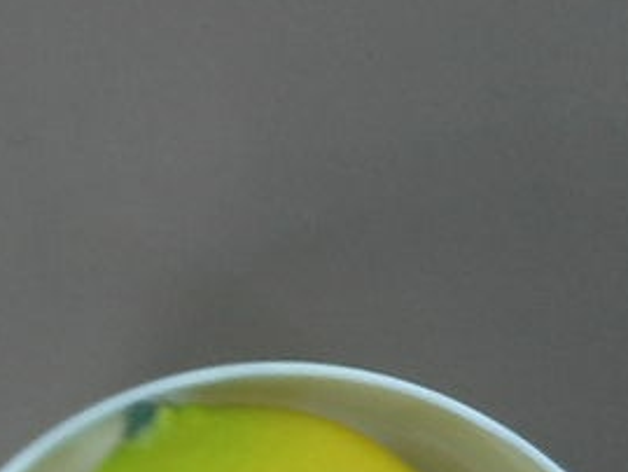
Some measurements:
<question>Give me the depth of pixel [73, 1]. A rough figure will do. Say it as you would aloud.</question>
<answer>Twenty centimetres.</answer>
<question>What's the camera-distance offset of pixel [57, 61] beyond pixel [342, 445]? A rough figure will do. Say it as you would aloud.</question>
<answer>Four centimetres.</answer>
<question>Report the depth value at pixel [337, 302]. A rough figure will do. Say it as you would aloud.</question>
<answer>Twenty-one centimetres.</answer>
<question>Where along the depth axis is pixel [299, 36], counting from the camera? A rough figure will do. Say it as you would aloud.</question>
<answer>Twenty-one centimetres.</answer>
